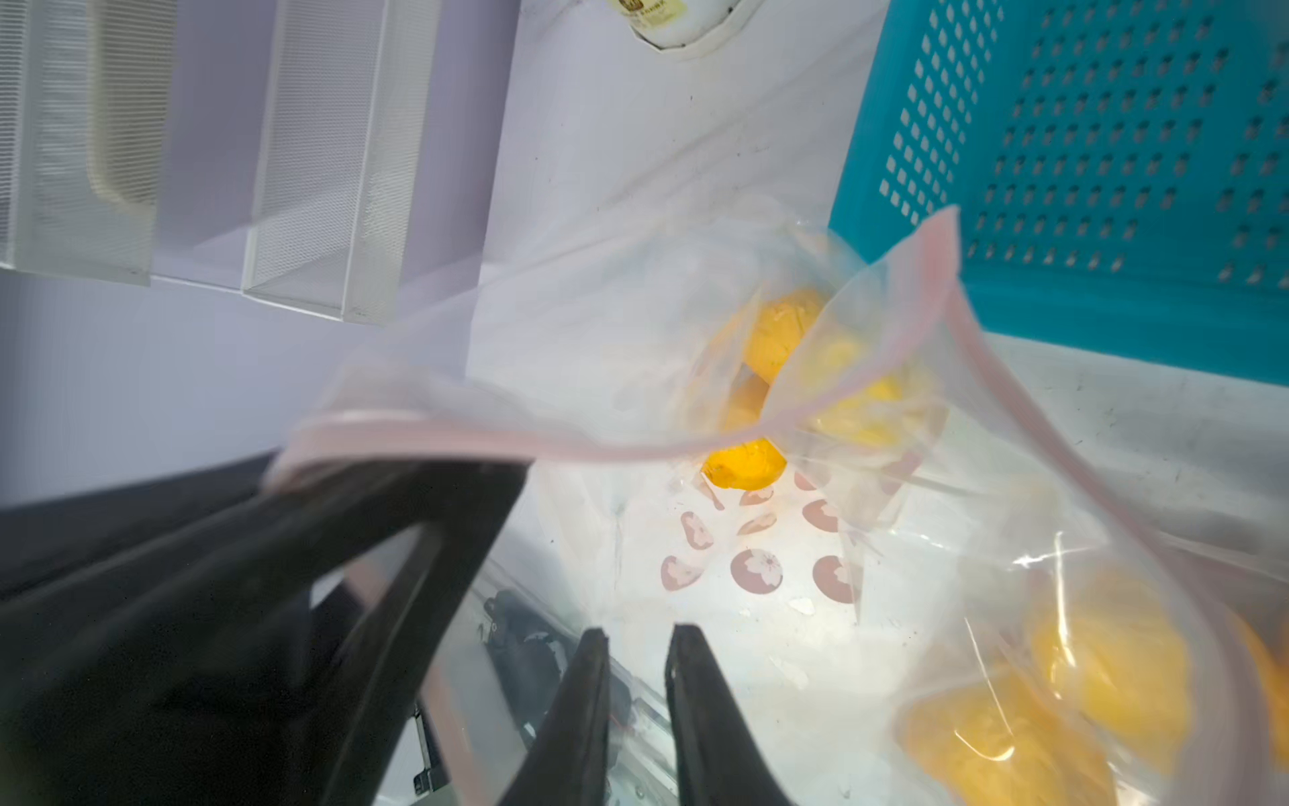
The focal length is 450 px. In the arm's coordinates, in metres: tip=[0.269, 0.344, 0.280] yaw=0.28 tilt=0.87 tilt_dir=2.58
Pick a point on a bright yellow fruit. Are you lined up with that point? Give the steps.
Bright yellow fruit: at (987, 737)
Spot straight below the gripper: (883, 527)
Gap right in the image ~ 0.046 m
Gap up in the image ~ -0.088 m
Image right, in the arm's axes = (cos(yaw), sin(yaw)) = (cos(0.28), sin(0.28)) = (0.961, 0.276)
Image up, in the arm's axes = (-sin(yaw), cos(yaw)) = (-0.276, 0.961)
Move = gap right * image right + gap up * image up = 0.046 * (0.961, 0.276) + (-0.088) * (-0.276, 0.961) = (0.068, -0.072) m
Goal = tip + move = (0.269, 0.344) + (0.068, -0.072) = (0.337, 0.272) m
Length of the move = sqrt(0.068**2 + (-0.072)**2) = 0.099 m
Lined up (within 0.02 m)? 0.099 >= 0.02, so no
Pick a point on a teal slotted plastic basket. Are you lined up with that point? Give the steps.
Teal slotted plastic basket: at (1094, 124)
Spot straight below the gripper: (883, 527)
Gap right in the image ~ 0.116 m
Gap up in the image ~ 0.207 m
Image right, in the arm's axes = (cos(yaw), sin(yaw)) = (cos(0.28), sin(0.28)) = (0.961, 0.276)
Image up, in the arm's axes = (-sin(yaw), cos(yaw)) = (-0.276, 0.961)
Move = gap right * image right + gap up * image up = 0.116 * (0.961, 0.276) + 0.207 * (-0.276, 0.961) = (0.054, 0.231) m
Goal = tip + move = (0.269, 0.344) + (0.054, 0.231) = (0.323, 0.575) m
Length of the move = sqrt(0.054**2 + 0.231**2) = 0.237 m
Lined up (within 0.02 m)? 0.237 >= 0.02, so no
